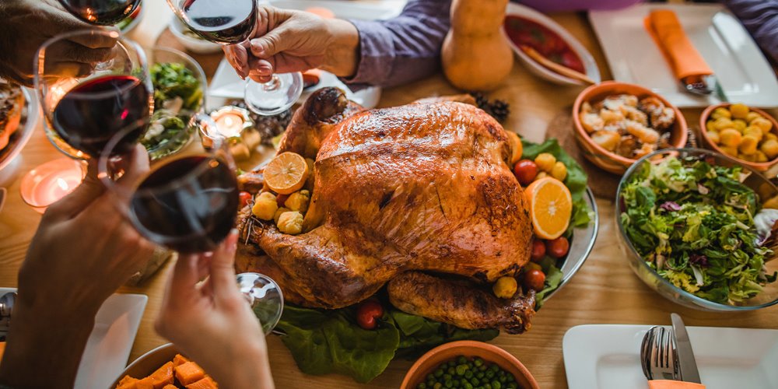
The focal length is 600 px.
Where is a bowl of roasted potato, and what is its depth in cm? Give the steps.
Location: (625, 124)
Edge pixels: (572, 121), (686, 127)
Size in the image = sqrt((686 - 572)^2 + (127 - 121)^2) = 114 px
True size: about 15.4 cm
Depth = focal length * true size / size in the image = 600 * 15.4 / 114 = 81.1 cm
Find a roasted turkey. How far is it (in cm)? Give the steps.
Location: (401, 214)
Edge pixels: (247, 183), (530, 237)
Size in the image = sqrt((530 - 247)^2 + (237 - 183)^2) = 288 px
True size: about 30.4 cm
Depth = focal length * true size / size in the image = 600 * 30.4 / 288 = 63.3 cm
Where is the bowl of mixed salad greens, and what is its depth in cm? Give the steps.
Location: (173, 101)
Edge pixels: (167, 155), (180, 51)
Size in the image = sqrt((180 - 167)^2 + (155 - 51)^2) = 105 px
True size: about 14.5 cm
Depth = focal length * true size / size in the image = 600 * 14.5 / 105 = 82.9 cm
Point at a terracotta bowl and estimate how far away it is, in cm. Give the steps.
Location: (599, 150)
Edge pixels: (575, 127), (685, 120)
Size in the image = sqrt((685 - 575)^2 + (127 - 120)^2) = 110 px
True size: about 14.8 cm
Depth = focal length * true size / size in the image = 600 * 14.8 / 110 = 80.7 cm
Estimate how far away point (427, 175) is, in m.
0.615
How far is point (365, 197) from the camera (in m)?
0.620
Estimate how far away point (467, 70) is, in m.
0.836
